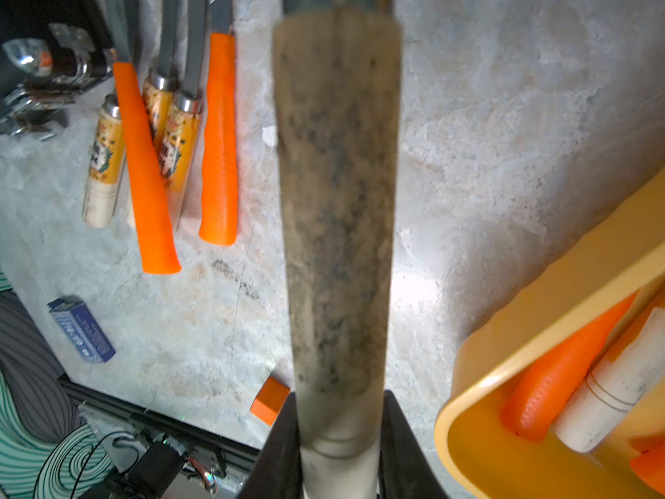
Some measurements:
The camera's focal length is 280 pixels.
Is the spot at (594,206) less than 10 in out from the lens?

Yes.

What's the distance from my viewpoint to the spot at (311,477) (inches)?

2.5 in.

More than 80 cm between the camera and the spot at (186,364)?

No.

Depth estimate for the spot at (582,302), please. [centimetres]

10.9 cm.

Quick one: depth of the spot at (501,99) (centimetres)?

14.8 cm.

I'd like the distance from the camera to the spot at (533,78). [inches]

5.5 in.

